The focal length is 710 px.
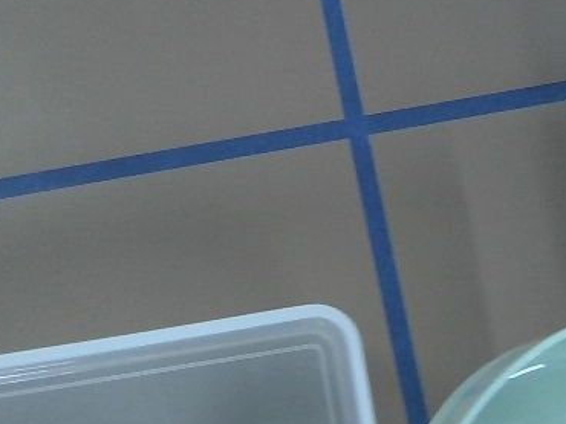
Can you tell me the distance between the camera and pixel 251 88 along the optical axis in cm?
37.1

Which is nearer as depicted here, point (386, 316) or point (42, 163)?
point (386, 316)

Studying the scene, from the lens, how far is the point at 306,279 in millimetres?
353

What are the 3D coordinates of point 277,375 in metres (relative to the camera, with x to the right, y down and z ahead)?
(-0.002, 0.079, 0.346)

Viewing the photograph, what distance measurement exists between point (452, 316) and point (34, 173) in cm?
22.1

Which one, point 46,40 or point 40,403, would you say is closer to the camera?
point 40,403

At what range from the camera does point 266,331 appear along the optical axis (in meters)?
0.351

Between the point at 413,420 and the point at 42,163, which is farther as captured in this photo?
the point at 42,163

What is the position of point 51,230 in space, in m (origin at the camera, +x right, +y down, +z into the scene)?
(-0.115, 0.009, 0.370)

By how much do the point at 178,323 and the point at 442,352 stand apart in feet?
0.425

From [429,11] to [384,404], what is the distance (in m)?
0.202

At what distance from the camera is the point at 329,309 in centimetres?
34.9

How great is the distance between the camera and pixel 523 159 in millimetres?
351

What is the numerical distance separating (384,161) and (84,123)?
15.5 cm

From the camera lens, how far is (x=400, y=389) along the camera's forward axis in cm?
33.9

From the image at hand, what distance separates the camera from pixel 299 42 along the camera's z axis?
37.2 centimetres

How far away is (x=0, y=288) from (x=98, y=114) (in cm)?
9.9

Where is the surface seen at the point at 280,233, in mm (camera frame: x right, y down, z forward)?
(-1, 11, 358)

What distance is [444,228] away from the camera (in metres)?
0.350

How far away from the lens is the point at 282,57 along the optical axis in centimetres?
37.2

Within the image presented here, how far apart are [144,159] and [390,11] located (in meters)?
0.149
